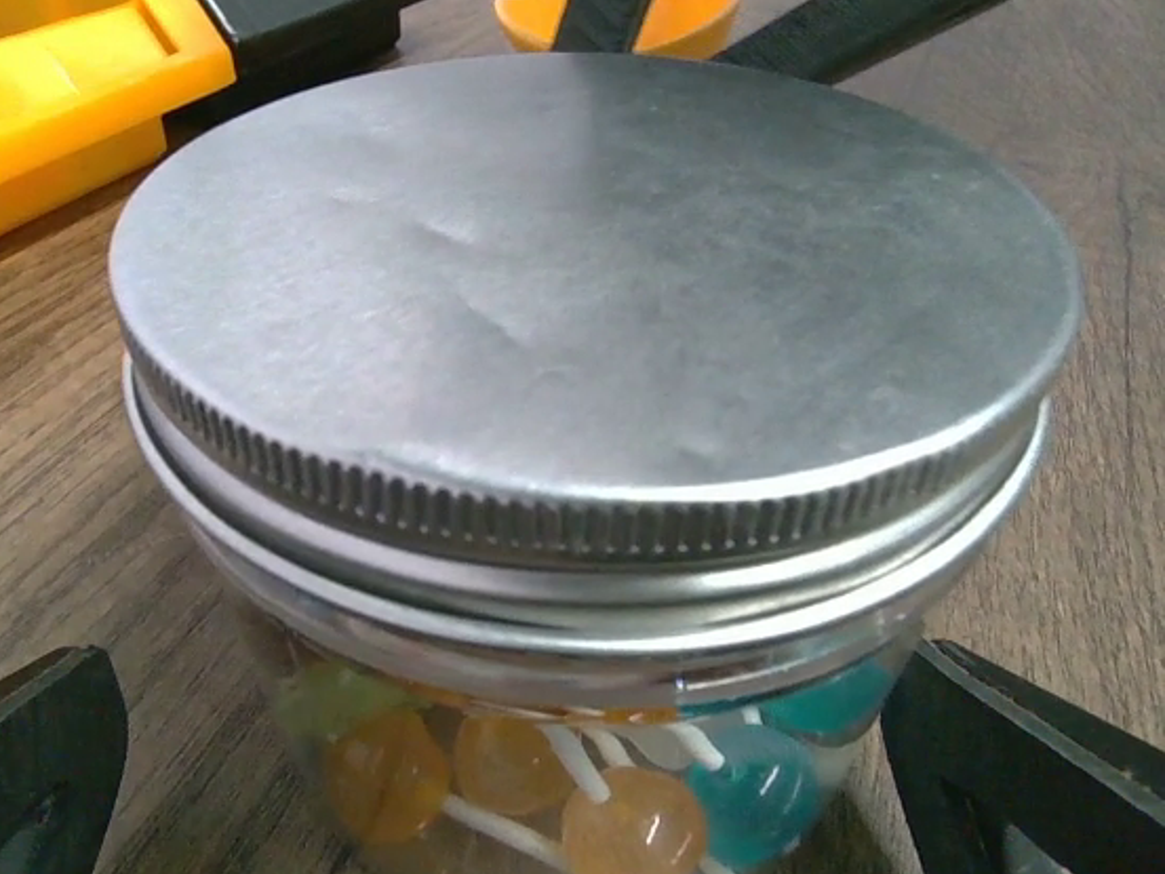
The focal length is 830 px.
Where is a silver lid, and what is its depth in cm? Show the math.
Location: (536, 308)
Opposite edges: (121, 311), (1077, 311)
Size in the image = 1077 - 121 = 956 px
Physical size ~ 7.0 cm
Depth = focal length * physical size / size in the image = 830 * 7.0 / 956 = 6.1 cm
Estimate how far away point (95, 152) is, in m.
0.210
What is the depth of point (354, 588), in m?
0.053
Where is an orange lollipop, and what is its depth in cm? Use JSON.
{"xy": [386, 767], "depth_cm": 7.5}
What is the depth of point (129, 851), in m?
0.093
